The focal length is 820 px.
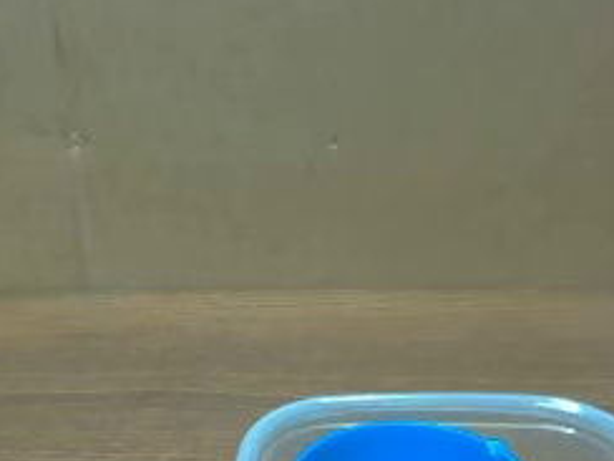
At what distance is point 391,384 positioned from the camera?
499 mm

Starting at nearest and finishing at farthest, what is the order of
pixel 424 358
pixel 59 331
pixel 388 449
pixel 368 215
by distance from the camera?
pixel 388 449, pixel 424 358, pixel 59 331, pixel 368 215

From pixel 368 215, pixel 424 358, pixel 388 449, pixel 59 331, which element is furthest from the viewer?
pixel 368 215

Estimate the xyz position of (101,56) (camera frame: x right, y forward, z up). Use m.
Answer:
(-0.146, 0.582, 0.121)

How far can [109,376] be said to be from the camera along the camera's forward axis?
510mm

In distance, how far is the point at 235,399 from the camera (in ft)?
1.585

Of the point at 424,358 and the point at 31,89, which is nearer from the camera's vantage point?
the point at 424,358

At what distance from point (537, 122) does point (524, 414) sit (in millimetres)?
304

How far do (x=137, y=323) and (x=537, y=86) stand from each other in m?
0.326

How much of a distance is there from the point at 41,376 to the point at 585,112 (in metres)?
0.412

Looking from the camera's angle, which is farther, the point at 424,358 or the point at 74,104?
the point at 74,104

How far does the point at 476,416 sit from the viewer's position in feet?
1.119

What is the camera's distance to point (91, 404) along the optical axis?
0.477 m

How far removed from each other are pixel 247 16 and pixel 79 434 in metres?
0.302

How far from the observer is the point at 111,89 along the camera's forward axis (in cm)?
58.9

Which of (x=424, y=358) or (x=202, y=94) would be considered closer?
(x=424, y=358)

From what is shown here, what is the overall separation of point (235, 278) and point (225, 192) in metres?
0.069

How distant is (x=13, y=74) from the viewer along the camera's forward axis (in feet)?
1.924

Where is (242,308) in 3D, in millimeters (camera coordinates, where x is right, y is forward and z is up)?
(-49, 605, -59)

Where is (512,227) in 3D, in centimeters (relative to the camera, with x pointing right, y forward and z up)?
(15.0, 62.0, 0.0)

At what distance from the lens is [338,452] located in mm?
320

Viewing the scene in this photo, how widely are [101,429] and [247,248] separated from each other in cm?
21.4

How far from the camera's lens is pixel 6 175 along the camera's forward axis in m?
0.609
